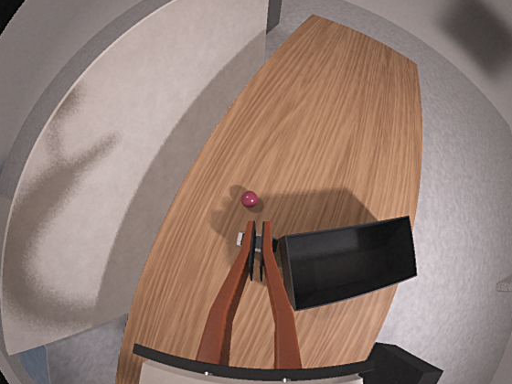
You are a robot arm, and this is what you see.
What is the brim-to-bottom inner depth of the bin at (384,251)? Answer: roughly 0.119 meters
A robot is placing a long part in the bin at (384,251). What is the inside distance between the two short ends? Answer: roughly 0.277 meters
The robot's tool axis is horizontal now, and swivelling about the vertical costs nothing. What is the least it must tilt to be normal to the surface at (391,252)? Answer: roughly 0 deg
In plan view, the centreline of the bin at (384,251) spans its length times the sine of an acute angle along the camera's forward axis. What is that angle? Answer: roughly 6 deg
